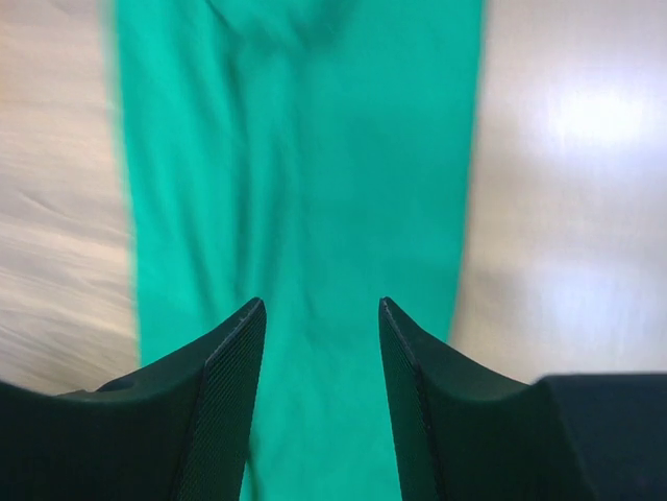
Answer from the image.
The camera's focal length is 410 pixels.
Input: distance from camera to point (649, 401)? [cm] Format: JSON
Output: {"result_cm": 3.2}
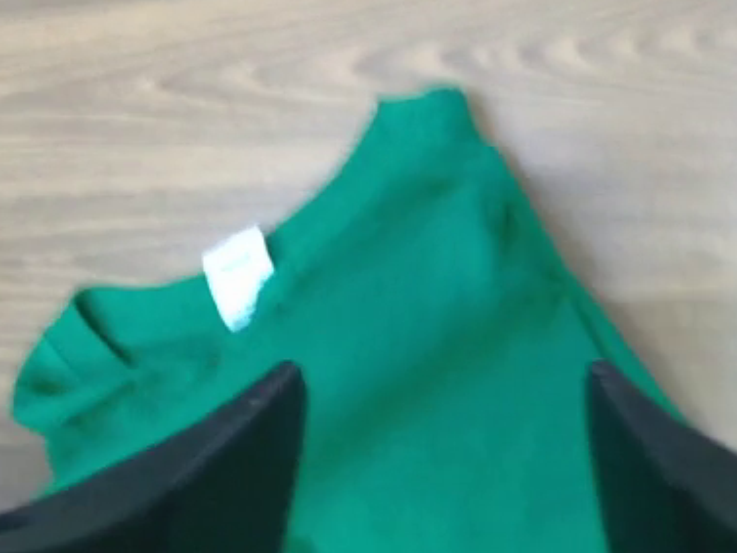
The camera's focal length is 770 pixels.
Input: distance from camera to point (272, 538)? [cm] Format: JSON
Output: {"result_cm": 12.3}
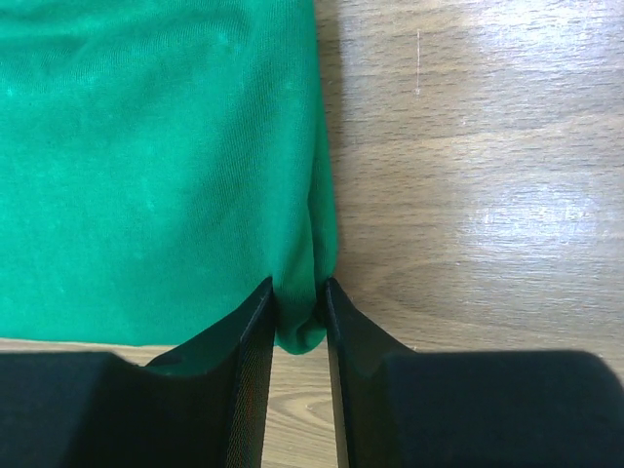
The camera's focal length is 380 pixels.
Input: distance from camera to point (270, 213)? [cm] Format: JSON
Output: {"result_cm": 14.0}
